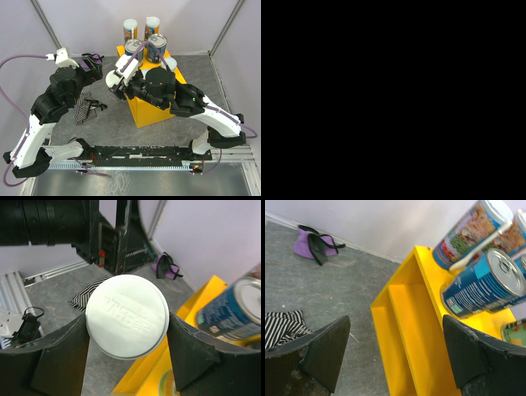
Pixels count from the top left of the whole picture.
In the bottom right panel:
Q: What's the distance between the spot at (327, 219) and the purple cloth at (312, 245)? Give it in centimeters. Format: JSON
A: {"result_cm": 14.2}
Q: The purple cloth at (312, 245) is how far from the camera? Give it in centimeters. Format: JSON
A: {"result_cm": 54.5}
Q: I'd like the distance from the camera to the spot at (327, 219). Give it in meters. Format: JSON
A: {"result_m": 0.610}
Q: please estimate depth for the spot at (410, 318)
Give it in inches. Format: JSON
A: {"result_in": 17.7}
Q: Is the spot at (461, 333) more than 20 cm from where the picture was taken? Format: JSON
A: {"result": false}
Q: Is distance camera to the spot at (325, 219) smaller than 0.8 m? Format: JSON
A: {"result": true}
